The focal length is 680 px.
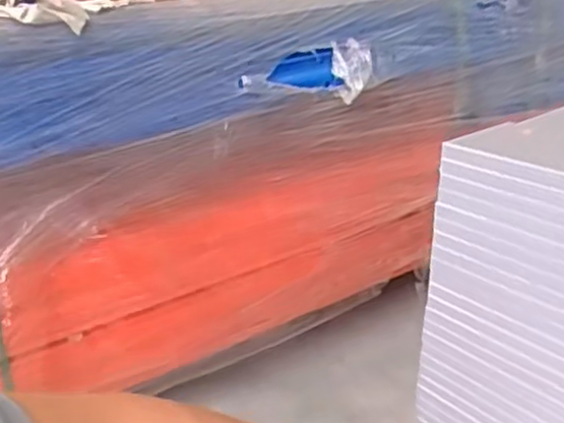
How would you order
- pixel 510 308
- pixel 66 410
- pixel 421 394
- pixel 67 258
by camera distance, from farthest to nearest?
pixel 67 258, pixel 421 394, pixel 510 308, pixel 66 410

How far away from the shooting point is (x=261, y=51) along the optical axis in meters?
1.06

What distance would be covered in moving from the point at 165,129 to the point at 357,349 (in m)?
0.73

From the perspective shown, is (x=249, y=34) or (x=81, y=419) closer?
(x=81, y=419)

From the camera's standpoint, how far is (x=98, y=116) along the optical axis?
916 millimetres

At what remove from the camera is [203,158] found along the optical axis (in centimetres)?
104.2

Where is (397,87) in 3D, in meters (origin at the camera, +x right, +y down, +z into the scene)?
(0.192, -0.210, 1.251)

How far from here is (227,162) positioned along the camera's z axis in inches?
42.40

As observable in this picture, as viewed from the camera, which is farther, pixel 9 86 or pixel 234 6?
pixel 234 6

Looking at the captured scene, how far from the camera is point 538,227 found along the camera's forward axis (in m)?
0.52

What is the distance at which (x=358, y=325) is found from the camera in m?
1.49

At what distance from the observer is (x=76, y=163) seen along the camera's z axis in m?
0.91

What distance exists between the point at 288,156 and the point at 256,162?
2.60 inches

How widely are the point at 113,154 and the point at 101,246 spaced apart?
135mm

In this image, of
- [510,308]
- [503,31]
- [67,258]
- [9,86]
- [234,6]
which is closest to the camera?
[510,308]

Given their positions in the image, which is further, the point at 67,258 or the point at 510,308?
the point at 67,258

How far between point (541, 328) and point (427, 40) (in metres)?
0.81

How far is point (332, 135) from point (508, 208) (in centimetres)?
67.5

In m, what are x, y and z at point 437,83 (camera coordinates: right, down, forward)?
(0.267, -0.223, 1.301)

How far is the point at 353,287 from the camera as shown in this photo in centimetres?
136.3

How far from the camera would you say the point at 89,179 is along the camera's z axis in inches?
36.67

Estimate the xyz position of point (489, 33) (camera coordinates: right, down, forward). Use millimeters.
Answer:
(360, -315, 1336)

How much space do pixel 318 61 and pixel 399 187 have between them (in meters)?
0.33
